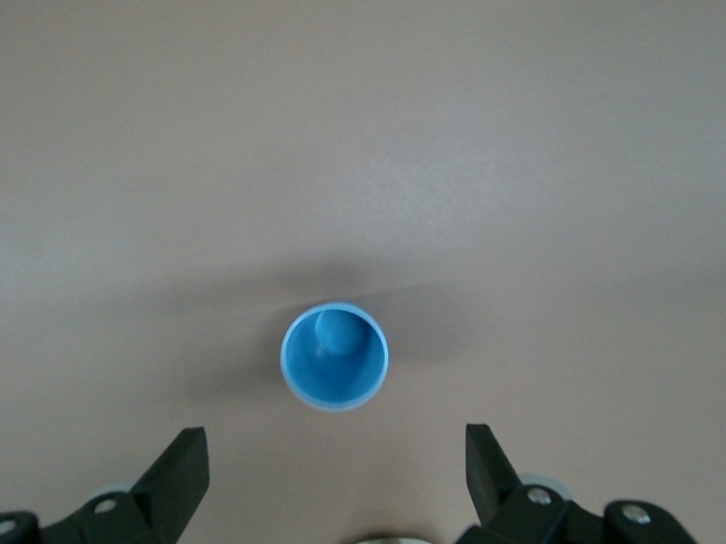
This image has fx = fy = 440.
**What's the camera's distance to point 227,65? Use m.**
Maybe 0.412 m.

**What's the range from the camera to point 203,40? Use m.**
0.409 m from the camera.

**Distance, point 227,65 to point 335,526? Use m.**
It comes to 0.479 m.

**How much is the distance from point 702,271 to point 457,254? Use m.**
I get 0.245 m.

